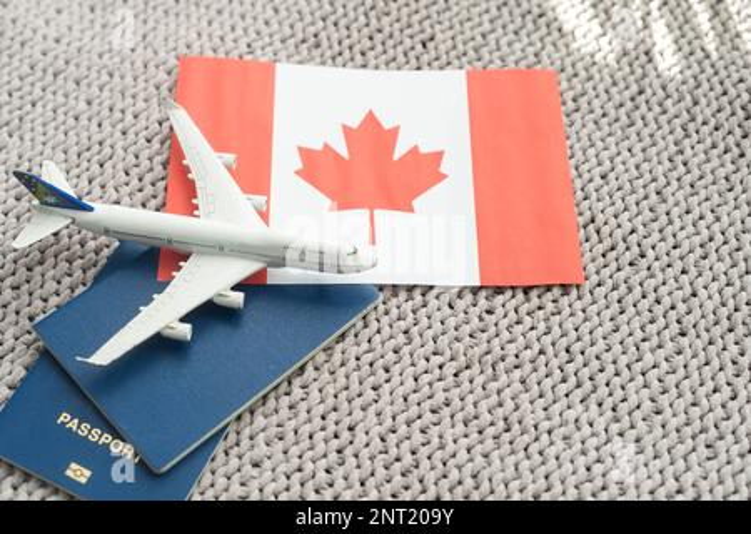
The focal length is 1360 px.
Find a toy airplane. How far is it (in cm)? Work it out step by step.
Position in the image: (201, 236)
Endpoints: (30, 222), (374, 262)
Apparent size = √((374 - 30)² + (262 - 222)²) = 346 px
True size ≈ 15.3 cm
Depth = focal length × true size / apparent size = 1360 × 15.3 / 346 = 60.1 cm
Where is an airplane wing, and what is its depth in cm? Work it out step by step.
Position in the image: (177, 301)
Endpoints: (87, 362), (239, 257)
Apparent size = √((239 - 87)² + (362 - 257)²) = 185 px
True size ≈ 8.0 cm
Depth = focal length × true size / apparent size = 1360 × 8.0 / 185 = 58.8 cm
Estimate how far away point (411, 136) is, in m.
0.655
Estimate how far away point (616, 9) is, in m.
0.696
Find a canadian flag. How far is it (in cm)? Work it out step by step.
Position in the image: (394, 167)
Endpoints: (177, 100), (574, 211)
Apparent size = √((574 - 177)² + (211 - 100)²) = 412 px
True size ≈ 19.6 cm
Depth = focal length × true size / apparent size = 1360 × 19.6 / 412 = 64.7 cm
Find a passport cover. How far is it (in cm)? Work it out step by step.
Position in the image: (202, 366)
Endpoints: (65, 369), (379, 296)
Apparent size = √((379 - 65)² + (369 - 296)²) = 322 px
True size ≈ 14.0 cm
Depth = focal length × true size / apparent size = 1360 × 14.0 / 322 = 59.1 cm
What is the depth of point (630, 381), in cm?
60.3
